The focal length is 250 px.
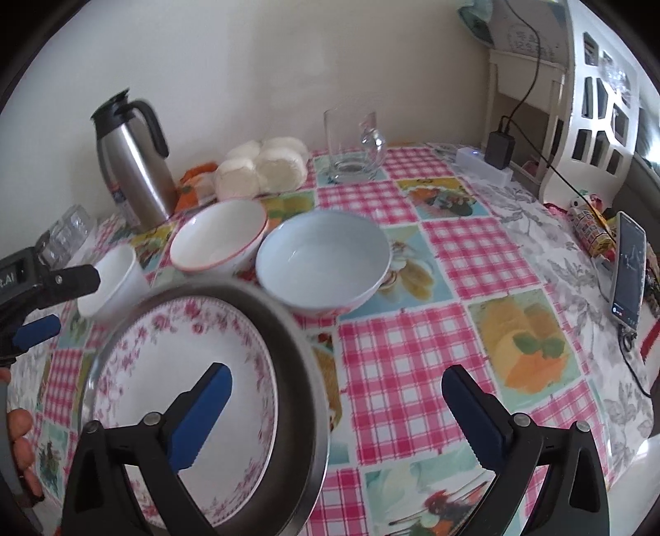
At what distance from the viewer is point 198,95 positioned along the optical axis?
364mm

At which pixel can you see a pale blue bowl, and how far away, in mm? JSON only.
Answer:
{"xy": [324, 262], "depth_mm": 238}

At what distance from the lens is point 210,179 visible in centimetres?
38.7

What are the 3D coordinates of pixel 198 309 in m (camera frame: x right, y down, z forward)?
(-0.111, 0.015, 0.185)

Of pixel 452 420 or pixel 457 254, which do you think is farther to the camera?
pixel 457 254

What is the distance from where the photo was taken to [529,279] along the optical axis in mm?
234

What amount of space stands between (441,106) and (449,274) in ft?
1.61

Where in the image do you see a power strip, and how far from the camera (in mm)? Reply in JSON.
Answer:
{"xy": [483, 165], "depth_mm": 370}

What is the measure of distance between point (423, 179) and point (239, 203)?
29.2 centimetres

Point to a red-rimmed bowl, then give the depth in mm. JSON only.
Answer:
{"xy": [219, 241], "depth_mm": 282}

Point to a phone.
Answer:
[627, 270]

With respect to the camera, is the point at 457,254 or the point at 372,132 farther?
the point at 372,132

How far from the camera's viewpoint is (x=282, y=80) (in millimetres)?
383

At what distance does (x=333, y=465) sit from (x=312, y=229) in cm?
21.1

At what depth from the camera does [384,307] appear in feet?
0.77

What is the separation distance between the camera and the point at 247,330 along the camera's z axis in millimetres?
164

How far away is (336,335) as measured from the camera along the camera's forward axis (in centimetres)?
22.1

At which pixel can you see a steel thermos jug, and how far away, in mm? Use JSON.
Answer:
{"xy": [134, 161], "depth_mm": 288}

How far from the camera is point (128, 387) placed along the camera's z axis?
0.522 ft

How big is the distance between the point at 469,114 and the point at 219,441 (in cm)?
76.5

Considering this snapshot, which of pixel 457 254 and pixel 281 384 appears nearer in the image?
pixel 281 384

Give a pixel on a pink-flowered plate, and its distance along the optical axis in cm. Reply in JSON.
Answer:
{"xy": [177, 379], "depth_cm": 17.3}

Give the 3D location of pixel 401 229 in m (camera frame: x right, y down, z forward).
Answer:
(0.082, -0.074, 0.296)
